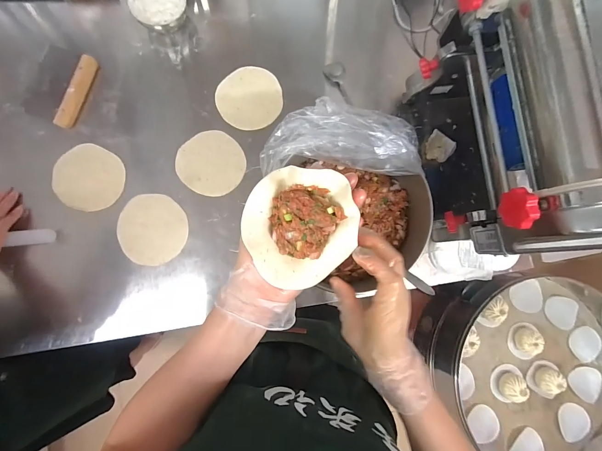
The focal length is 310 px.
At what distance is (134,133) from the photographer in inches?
25.39

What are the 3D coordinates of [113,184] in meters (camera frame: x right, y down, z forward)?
(-0.362, -0.079, 0.595)

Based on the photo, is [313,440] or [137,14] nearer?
[313,440]

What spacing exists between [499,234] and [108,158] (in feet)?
2.205

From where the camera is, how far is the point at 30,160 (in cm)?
58.5

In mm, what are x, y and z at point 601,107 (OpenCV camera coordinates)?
(362, -142, 371)

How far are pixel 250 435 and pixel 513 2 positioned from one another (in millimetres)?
562

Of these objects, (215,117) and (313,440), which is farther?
(215,117)

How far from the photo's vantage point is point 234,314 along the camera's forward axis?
1.006 ft

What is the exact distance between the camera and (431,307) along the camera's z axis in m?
0.919

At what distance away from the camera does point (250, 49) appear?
3.030 ft

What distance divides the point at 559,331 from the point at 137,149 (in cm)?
114.0

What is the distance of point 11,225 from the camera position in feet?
1.869

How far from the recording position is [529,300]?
85.1cm

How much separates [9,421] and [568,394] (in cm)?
127.2

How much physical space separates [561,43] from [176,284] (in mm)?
678

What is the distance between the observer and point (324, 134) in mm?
425

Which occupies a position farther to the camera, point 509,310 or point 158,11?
point 509,310

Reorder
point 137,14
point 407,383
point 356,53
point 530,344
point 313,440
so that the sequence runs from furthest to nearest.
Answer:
point 356,53 → point 530,344 → point 137,14 → point 407,383 → point 313,440

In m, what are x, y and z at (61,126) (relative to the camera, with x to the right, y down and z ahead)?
(-0.465, -0.193, 0.600)

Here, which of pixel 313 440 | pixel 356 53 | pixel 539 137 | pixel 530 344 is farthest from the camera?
pixel 356 53

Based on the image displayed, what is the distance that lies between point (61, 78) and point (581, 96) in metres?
0.833

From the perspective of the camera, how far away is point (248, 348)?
31.2cm
